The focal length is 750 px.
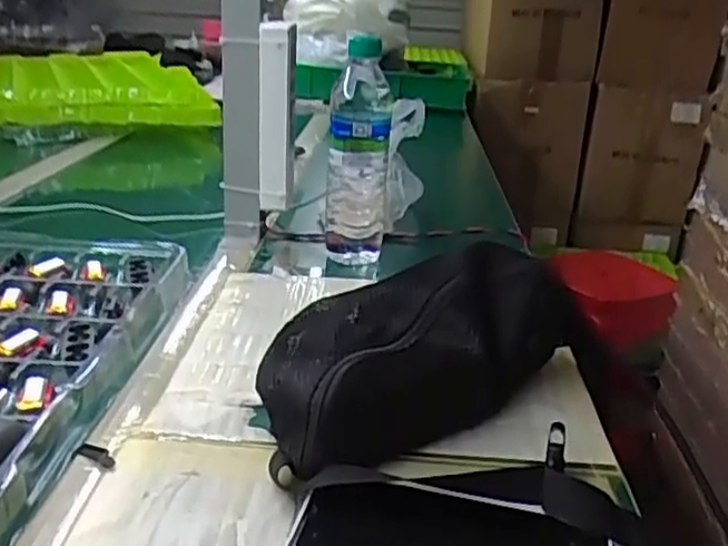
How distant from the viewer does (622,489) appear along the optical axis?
467 millimetres

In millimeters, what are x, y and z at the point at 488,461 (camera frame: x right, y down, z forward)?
(79, 120, 477)

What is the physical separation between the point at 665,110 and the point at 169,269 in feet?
6.073

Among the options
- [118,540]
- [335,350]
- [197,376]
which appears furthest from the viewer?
[197,376]

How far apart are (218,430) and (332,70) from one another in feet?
4.609

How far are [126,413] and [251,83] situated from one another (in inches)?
14.52

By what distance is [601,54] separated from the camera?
211.9 cm

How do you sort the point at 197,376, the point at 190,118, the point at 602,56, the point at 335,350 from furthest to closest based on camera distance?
1. the point at 602,56
2. the point at 190,118
3. the point at 197,376
4. the point at 335,350

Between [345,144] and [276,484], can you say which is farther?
[345,144]

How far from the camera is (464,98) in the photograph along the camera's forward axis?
1.835 m

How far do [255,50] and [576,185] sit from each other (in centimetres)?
164.8

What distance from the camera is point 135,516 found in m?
0.407

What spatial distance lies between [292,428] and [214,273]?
0.324 metres

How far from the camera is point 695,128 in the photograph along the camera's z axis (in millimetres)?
2218

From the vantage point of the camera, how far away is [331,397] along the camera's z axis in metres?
0.440

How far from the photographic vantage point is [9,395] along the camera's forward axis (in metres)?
0.500

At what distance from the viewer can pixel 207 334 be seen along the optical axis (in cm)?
60.9

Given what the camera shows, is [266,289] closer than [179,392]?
No

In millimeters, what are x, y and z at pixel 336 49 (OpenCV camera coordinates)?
(-61, -498, 1668)

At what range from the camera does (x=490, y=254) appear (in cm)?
55.8

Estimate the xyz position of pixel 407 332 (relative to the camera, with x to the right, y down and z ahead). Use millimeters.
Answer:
(29, 39, 495)

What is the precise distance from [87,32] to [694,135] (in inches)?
72.71

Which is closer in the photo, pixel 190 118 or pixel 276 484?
pixel 276 484
